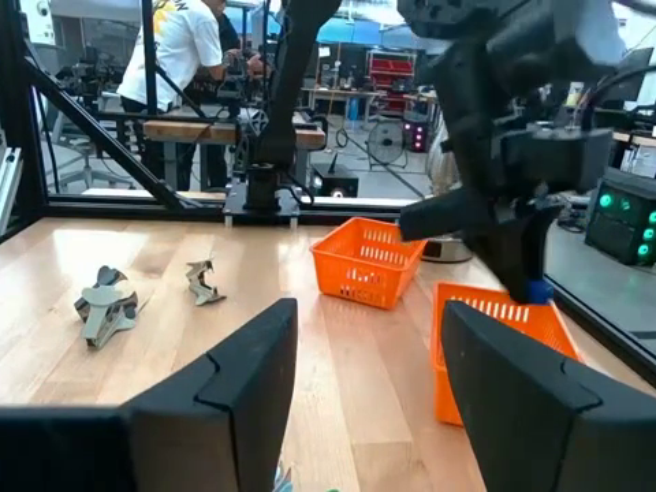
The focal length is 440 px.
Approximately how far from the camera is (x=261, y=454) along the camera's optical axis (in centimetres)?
7.6

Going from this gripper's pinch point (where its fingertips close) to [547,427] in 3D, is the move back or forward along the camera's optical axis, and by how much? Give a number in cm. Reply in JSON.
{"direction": "back", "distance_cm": 4.6}

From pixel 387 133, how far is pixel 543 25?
3876 mm

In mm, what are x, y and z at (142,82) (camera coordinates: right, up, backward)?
(-851, 750, -2044)

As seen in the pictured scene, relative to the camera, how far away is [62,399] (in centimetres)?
33.2

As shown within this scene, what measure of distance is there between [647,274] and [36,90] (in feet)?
10.671

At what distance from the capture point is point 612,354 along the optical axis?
43.9 centimetres

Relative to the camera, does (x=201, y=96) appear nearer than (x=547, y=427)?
No

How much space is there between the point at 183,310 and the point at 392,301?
224mm

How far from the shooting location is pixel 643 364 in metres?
0.413

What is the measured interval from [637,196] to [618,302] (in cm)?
86.4

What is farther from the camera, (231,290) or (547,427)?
(231,290)

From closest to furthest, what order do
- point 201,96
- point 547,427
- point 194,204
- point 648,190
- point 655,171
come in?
1. point 547,427
2. point 194,204
3. point 201,96
4. point 648,190
5. point 655,171

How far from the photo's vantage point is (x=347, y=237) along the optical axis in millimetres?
596

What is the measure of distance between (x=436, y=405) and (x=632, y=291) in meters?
2.740

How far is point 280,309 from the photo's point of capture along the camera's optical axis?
0.099 m

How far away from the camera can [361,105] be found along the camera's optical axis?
394.7 centimetres

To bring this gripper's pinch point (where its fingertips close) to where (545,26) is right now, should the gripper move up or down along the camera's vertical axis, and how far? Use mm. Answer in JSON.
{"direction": "up", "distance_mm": 162}

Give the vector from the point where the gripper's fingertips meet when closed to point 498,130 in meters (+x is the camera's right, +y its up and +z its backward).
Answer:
(0.116, 0.105, -0.223)

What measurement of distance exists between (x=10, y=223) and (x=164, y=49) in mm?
1542

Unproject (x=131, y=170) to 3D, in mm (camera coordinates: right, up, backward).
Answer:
(-307, 119, -699)

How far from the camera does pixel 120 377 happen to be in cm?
36.1

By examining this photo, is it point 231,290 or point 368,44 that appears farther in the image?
point 368,44

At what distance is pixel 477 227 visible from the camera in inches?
12.41

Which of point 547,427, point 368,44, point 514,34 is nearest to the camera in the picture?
point 547,427

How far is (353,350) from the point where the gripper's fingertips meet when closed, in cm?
32.0

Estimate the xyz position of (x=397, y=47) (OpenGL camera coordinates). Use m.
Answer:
(0.591, 1.700, -3.790)
